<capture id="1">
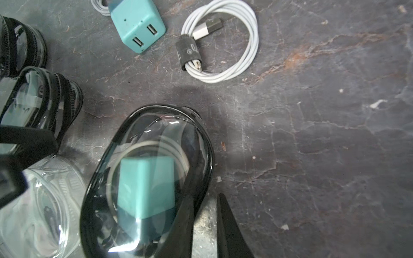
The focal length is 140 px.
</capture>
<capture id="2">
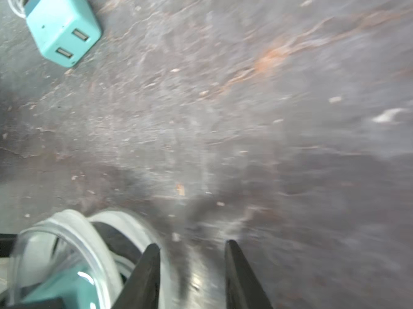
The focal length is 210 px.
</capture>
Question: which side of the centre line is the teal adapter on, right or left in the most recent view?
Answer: left

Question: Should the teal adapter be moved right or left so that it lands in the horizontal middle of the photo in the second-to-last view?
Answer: right

